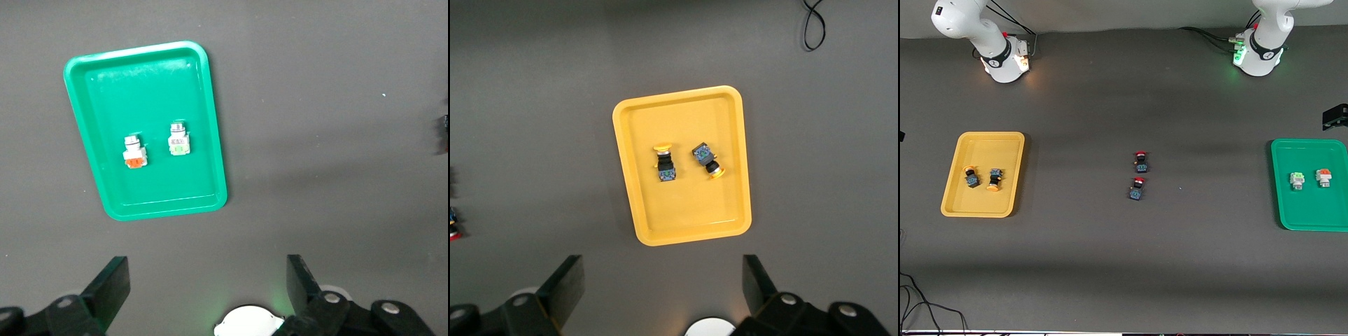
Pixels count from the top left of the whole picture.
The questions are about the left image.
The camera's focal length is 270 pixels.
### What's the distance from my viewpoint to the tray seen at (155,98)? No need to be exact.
It's roughly 524 millimetres from the lens.

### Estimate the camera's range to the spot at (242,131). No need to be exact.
Approximately 545 millimetres.

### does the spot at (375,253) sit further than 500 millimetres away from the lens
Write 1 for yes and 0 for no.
1

